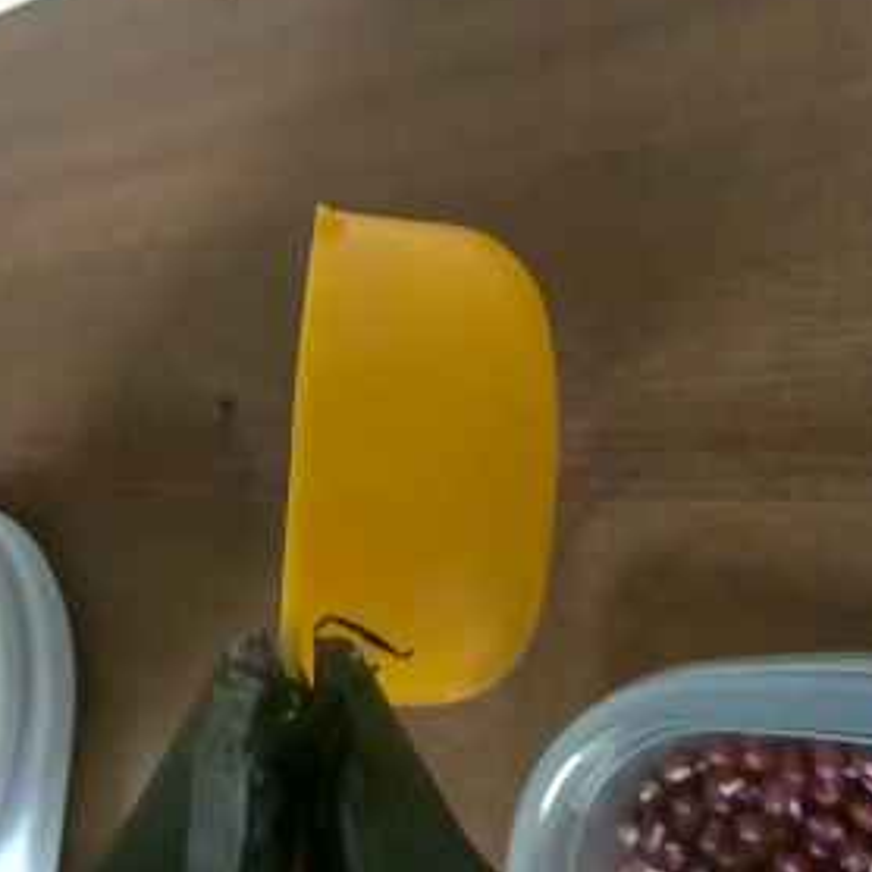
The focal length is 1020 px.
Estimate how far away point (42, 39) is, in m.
0.51
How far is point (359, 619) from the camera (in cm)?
10.6
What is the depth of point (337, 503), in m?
0.10
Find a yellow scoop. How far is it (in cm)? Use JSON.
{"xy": [421, 500], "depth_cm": 10.7}
